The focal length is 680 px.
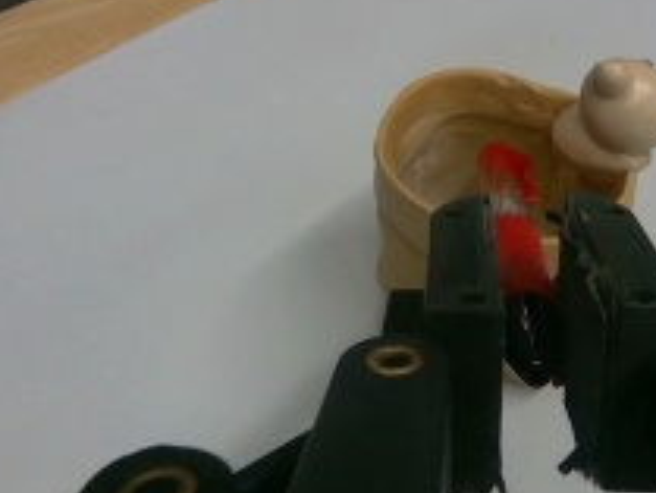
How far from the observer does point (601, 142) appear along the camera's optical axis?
0.587 feet

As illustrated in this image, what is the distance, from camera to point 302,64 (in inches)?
13.39

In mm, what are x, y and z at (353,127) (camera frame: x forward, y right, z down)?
(311, 12, -54)

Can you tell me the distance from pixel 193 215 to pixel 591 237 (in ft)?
0.715

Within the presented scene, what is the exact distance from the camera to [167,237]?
0.281 m

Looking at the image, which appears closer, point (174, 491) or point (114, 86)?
point (174, 491)

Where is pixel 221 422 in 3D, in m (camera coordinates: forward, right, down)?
(0.233, -0.033, 0.057)

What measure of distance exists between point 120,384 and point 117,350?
0.044ft

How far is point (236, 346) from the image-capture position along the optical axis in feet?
0.817

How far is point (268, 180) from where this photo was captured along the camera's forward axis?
11.61 inches

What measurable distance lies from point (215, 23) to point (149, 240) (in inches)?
5.49

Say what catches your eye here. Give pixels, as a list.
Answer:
- thin red stick [516, 208]

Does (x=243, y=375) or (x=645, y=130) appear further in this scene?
(x=243, y=375)

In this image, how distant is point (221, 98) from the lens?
0.329m

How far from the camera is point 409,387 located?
0.069 metres

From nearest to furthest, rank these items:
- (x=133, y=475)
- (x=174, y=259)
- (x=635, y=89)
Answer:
(x=133, y=475) < (x=635, y=89) < (x=174, y=259)

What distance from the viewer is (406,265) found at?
0.675ft

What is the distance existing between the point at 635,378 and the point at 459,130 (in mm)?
166
